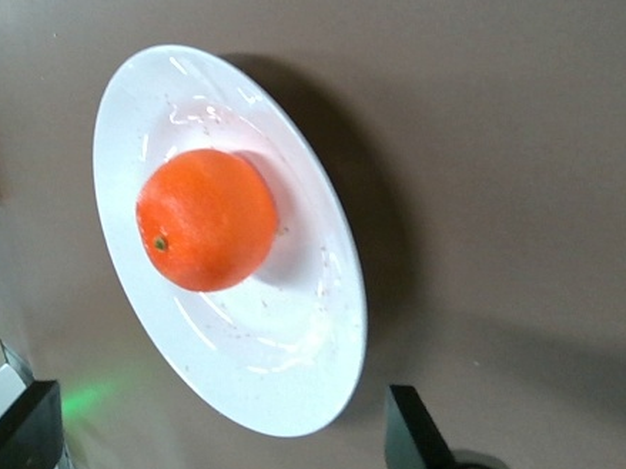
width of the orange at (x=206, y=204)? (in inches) ~2.7 in
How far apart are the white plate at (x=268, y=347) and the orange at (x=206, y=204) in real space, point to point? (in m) ~0.109 m
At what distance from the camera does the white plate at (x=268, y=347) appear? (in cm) ~32.2 cm
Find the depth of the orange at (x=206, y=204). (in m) ~0.259 m
